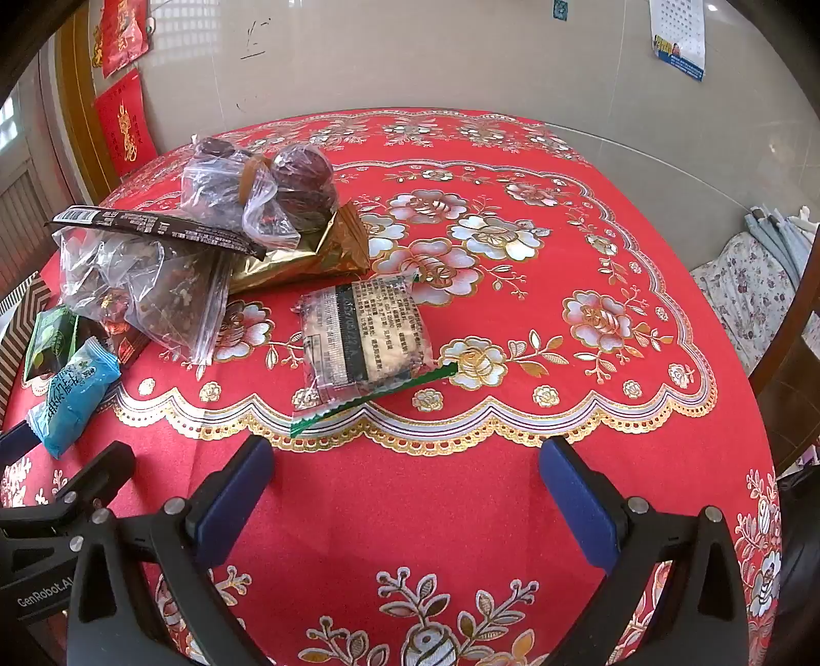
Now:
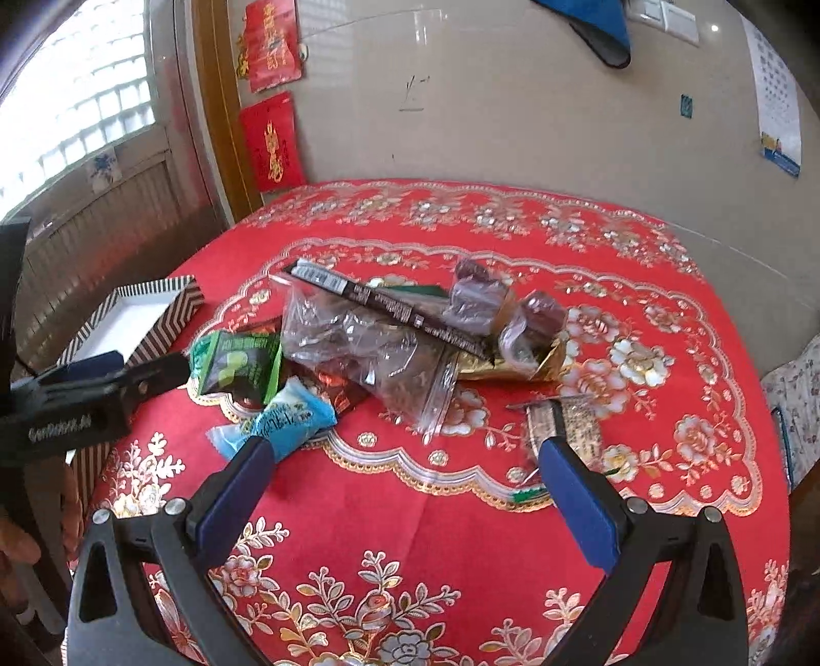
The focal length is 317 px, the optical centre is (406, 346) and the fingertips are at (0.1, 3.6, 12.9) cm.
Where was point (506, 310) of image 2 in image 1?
[249, 178]
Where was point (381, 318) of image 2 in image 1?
[132, 239]
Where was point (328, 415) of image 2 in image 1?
[113, 367]
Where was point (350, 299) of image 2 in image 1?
[100, 227]
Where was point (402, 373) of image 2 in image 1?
[153, 293]
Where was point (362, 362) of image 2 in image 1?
[129, 296]
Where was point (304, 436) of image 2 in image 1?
[97, 398]
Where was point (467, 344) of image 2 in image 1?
[221, 240]
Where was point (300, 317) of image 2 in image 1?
[67, 265]
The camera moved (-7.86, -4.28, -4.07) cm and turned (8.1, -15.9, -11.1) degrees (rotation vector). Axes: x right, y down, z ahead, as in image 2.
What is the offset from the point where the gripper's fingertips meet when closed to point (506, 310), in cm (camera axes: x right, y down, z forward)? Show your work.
Match in image 1: (249, 178)
Lens distortion: too large to triangulate
Depth by eye ≈ 17.5 cm
Right of the camera ≈ 5.7 cm
Down from the camera ≈ -2.1 cm
Offset = (right, down, depth) − fingertips = (5.7, -2.1, 17.5) − (0.1, 3.6, 12.9) = (5.6, -5.7, 4.6) cm
Would the fingertips close on that exact spot? no
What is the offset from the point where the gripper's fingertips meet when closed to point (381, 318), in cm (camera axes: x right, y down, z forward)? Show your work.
Match in image 1: (132, 239)
Lens distortion: too large to triangulate
Depth by eye ≈ 18.6 cm
Right of the camera = (x − centre x) × depth / focal length = (381 − 406) × 18.6 / 317 = -1.5 cm
Down from the camera = (y − centre y) × depth / focal length = (318 − 346) × 18.6 / 317 = -1.6 cm
Offset = (right, down, depth) − fingertips = (-1.5, -1.6, 18.6) − (0.1, 3.6, 12.9) = (-1.6, -5.2, 5.7) cm
Would the fingertips close on that exact spot? no
